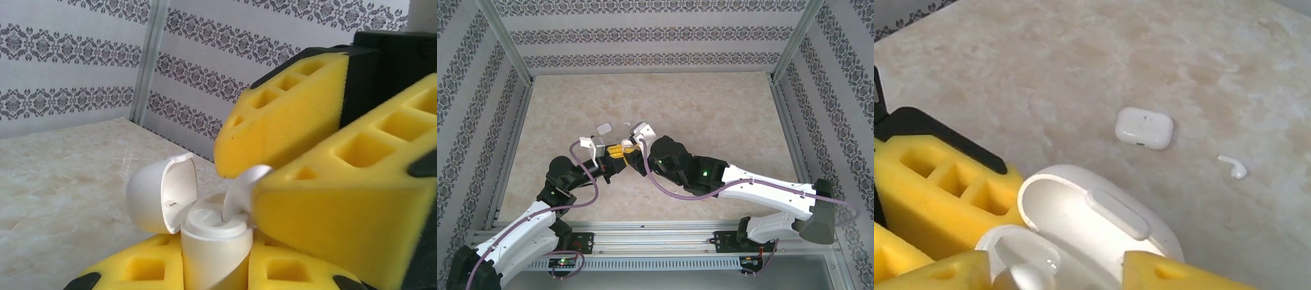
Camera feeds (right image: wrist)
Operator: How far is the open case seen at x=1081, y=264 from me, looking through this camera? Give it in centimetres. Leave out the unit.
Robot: 10.5
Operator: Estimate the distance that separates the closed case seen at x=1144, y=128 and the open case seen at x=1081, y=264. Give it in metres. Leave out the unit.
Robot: 0.368
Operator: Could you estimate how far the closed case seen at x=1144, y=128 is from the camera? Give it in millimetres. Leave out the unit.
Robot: 461
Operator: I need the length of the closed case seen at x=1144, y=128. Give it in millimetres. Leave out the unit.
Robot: 59
